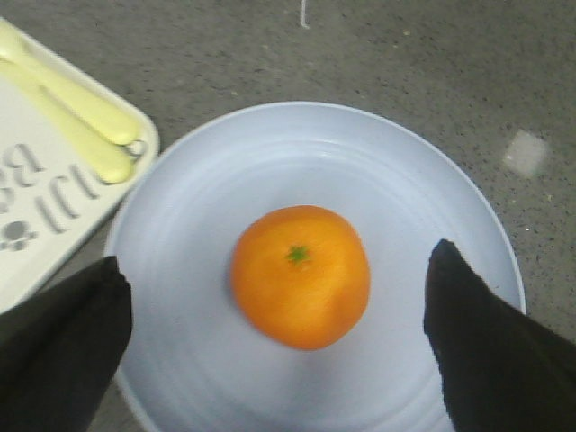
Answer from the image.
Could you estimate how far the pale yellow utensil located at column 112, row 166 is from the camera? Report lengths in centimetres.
The pale yellow utensil located at column 112, row 166 sits about 27.5 centimetres away.
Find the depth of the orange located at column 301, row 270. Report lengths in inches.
Somewhere near 7.8 inches.
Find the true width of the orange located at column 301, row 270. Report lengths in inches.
About 2.6 inches, judging by the image.
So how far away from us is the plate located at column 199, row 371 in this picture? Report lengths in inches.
Roughly 9.1 inches from the viewpoint.
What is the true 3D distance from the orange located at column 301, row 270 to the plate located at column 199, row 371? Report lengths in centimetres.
Roughly 8.6 centimetres in a straight line.
